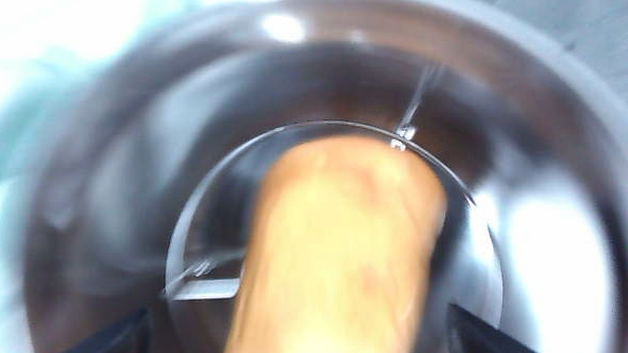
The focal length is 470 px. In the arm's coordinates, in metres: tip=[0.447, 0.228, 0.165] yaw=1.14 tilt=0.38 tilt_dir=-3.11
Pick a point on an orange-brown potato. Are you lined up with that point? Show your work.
Orange-brown potato: pixel (327, 295)
Going straight down, the gripper lands at: (302, 323)
Offset right in the image ≈ 0.008 m
Offset up in the image ≈ 0.009 m
Image right, in the arm's axes = (cos(yaw), sin(yaw)) = (cos(1.14), sin(1.14)) = (0.418, 0.909)
Image up, in the arm's axes = (-sin(yaw), cos(yaw)) = (-0.909, 0.418)
Move = offset right · image right + offset up · image up = 0.008 · (0.418, 0.909) + 0.009 · (-0.909, 0.418) = (-0.005, 0.011) m
New position = tip + move = (0.447, 0.228) + (-0.005, 0.011) = (0.442, 0.239) m
Length of the move = √((-0.005)² + 0.011²) = 0.012 m
Lined up (within 0.02 m)? 0.012 < 0.02, so yes
